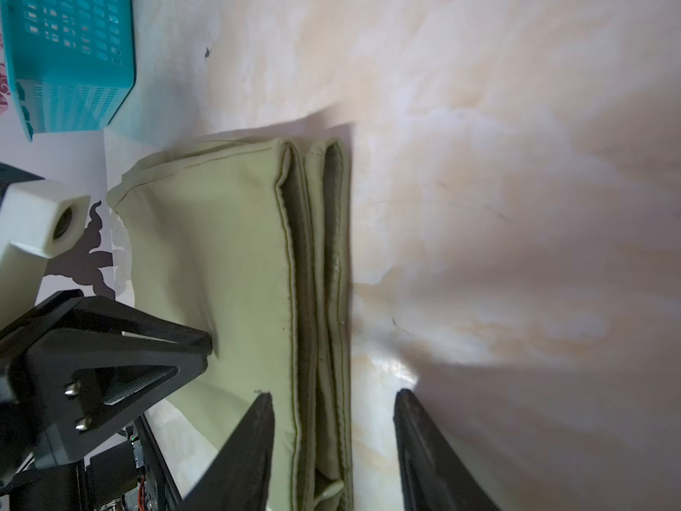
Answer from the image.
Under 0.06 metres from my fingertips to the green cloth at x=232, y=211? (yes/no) No.
